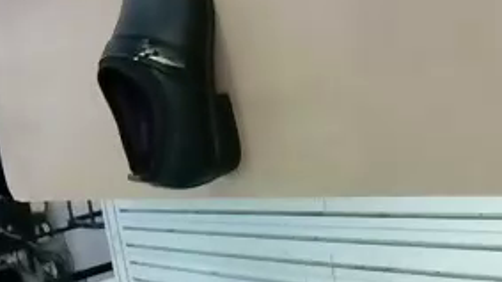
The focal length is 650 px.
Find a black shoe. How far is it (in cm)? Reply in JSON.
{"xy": [174, 119], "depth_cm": 54.5}
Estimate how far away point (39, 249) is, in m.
3.454
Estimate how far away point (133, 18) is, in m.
0.552
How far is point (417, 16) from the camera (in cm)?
42.9
